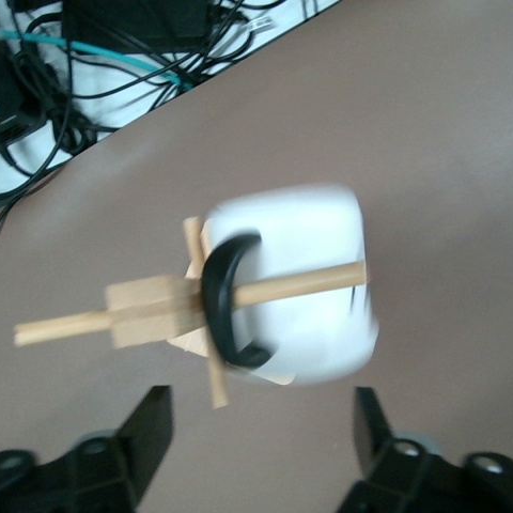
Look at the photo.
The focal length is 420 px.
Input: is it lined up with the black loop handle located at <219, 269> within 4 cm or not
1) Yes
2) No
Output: 2
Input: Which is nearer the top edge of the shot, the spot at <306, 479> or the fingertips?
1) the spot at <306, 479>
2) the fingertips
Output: 2
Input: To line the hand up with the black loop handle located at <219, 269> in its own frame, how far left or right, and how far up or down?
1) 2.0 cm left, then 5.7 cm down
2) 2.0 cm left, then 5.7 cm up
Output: 2
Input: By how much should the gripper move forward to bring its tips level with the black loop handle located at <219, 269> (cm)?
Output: 2.2 cm
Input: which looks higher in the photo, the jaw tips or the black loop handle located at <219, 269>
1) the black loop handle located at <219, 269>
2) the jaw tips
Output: 1
